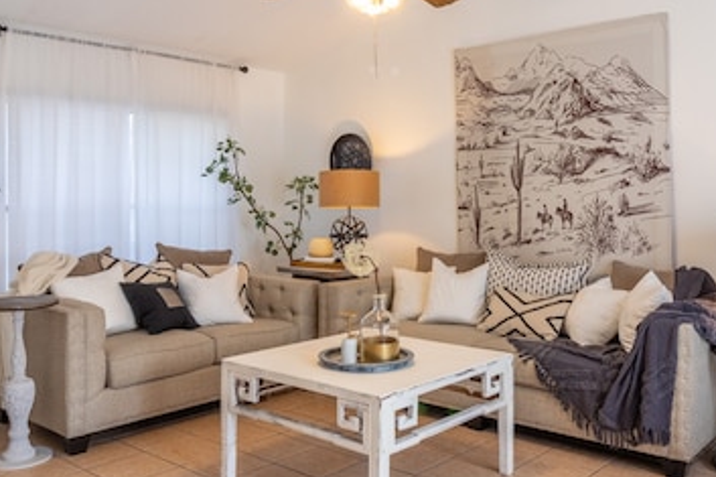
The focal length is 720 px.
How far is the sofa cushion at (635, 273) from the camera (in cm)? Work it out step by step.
Opposite edges: (609, 273), (674, 284)
Physical size ≈ 36.1 cm
Size in pixels = √((674 - 609)² + (284 - 273)²) = 66 px
Distance = focal length × physical size / size in pixels = 720 × 36.1 / 66 = 393.8 cm
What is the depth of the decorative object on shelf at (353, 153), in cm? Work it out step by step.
Opposite edges: (330, 152), (372, 152)
Physical size ≈ 33.2 cm
Size in pixels = 372 - 330 = 42 px
Distance = focal length × physical size / size in pixels = 720 × 33.2 / 42 = 569.1 cm
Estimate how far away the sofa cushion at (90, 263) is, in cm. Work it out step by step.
Opposite edges: (68, 275), (112, 248)
Physical size ≈ 30.6 cm
Size in pixels = √((112 - 68)² + (275 - 248)²) = 52 px
Distance = focal length × physical size / size in pixels = 720 × 30.6 / 52 = 423.7 cm
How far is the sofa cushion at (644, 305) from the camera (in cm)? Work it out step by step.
Opposite edges: (667, 286), (619, 343)
Physical size ≈ 37.0 cm
Size in pixels = √((667 - 619)² + (343 - 286)²) = 75 px
Distance = focal length × physical size / size in pixels = 720 × 37.0 / 75 = 355.2 cm
